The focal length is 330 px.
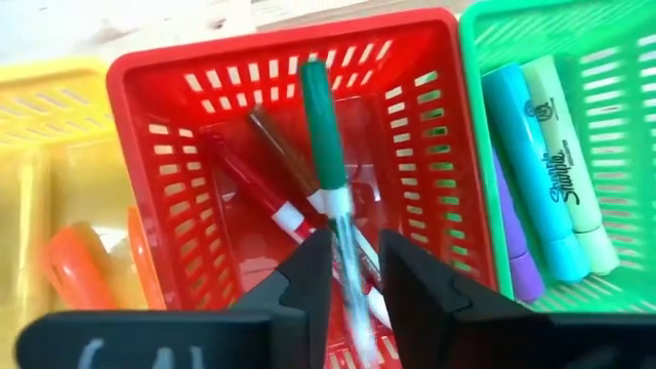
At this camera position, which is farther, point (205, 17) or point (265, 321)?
point (205, 17)

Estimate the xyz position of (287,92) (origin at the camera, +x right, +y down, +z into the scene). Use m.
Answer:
(-0.018, -0.040, 0.140)

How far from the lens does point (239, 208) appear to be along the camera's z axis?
0.156 metres

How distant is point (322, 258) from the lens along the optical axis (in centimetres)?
8.1

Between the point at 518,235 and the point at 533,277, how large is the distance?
2.5 centimetres

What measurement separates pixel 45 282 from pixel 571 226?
0.251 metres

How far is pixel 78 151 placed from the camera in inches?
5.64

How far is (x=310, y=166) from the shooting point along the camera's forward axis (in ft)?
0.513

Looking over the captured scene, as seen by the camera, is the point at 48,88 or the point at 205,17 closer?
the point at 48,88

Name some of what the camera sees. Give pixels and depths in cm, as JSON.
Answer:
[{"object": "orange marker", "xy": [76, 268], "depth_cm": 14.1}, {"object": "red basket", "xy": [164, 133], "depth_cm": 11.6}, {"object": "green cap", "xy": [327, 144], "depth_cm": 11.4}, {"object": "green basket", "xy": [615, 62], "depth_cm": 16.1}, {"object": "yellow basket", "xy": [42, 154], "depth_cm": 13.9}]

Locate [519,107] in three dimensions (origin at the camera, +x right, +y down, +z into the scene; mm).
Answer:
(90, -38, 157)

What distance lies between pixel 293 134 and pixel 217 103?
38mm

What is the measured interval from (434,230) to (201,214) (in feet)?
0.330

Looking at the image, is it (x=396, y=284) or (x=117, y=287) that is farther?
(x=117, y=287)

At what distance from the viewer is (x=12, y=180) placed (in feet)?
0.458

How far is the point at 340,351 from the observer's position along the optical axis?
16.2cm

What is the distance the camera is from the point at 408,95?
0.143m

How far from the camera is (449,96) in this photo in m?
0.119
